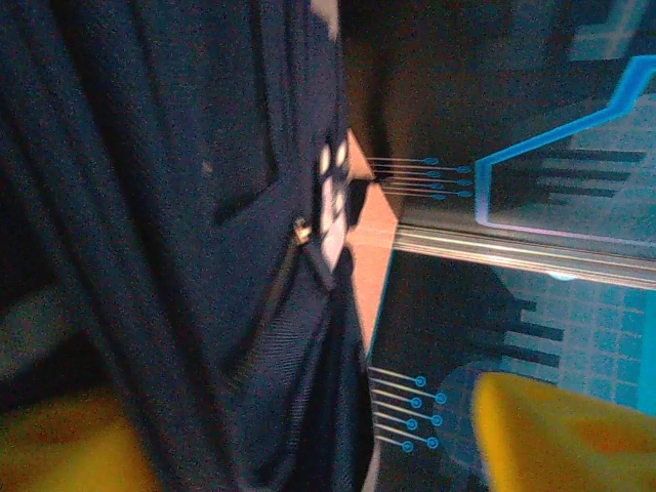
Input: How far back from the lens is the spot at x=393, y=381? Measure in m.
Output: around 0.721 metres
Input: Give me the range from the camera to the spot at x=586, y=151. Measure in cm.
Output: around 39.3 centimetres
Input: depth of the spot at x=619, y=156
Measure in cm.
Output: around 38.8 centimetres
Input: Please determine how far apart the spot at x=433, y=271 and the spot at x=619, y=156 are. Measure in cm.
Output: around 40.1 centimetres
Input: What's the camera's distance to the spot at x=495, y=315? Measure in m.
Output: around 0.694 metres
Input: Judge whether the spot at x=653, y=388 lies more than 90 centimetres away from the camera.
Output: no
